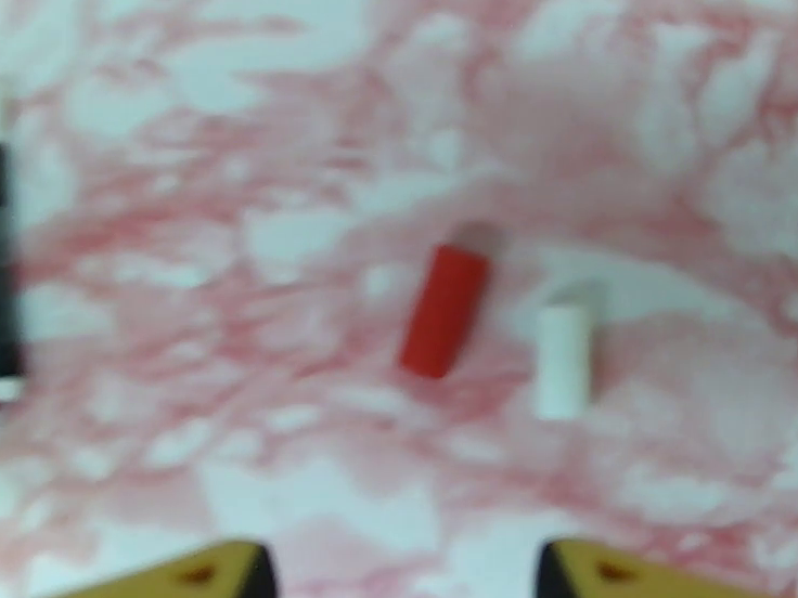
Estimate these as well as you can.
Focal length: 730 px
As the camera sees it, are both 'the gripper isn't left of the white cap near 566,363' and 'the white cap near 566,363 isn't right of the gripper' true?
A: no
B: yes
A: no
Dragging the white cap near 566,363 to the right in the image: away from the centre or toward the centre?
A: away from the centre
B: toward the centre
A: away from the centre
